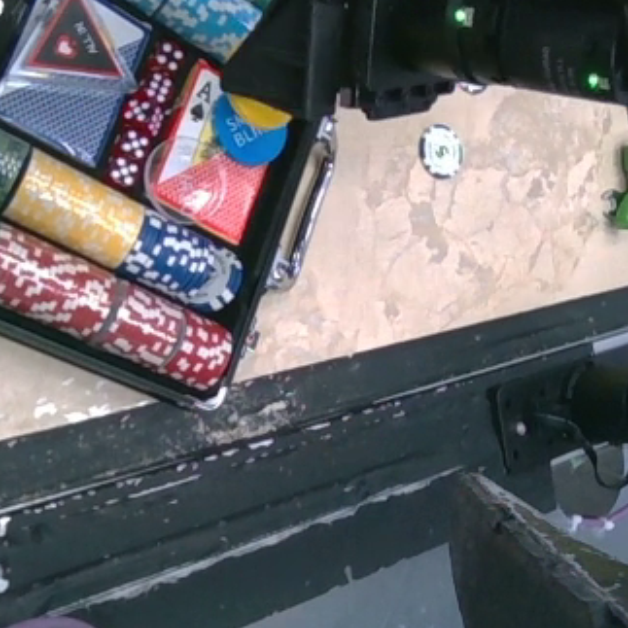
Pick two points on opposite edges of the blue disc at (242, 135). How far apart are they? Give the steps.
Physical span ~ 4.5 cm
Opposite edges: (213, 120), (279, 154)
Apparent span = sqrt((279 - 213)**2 + (154 - 120)**2) = 74 px
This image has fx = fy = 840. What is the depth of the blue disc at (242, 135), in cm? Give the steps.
Distance = focal length * physical span / apparent span = 840 * 4.5 / 74 = 51.1 cm
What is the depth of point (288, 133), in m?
0.523
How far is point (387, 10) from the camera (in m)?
0.357
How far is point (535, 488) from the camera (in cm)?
66.8
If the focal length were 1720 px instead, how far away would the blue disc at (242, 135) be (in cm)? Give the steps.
Distance = focal length * physical span / apparent span = 1720 * 4.5 / 74 = 104.6 cm
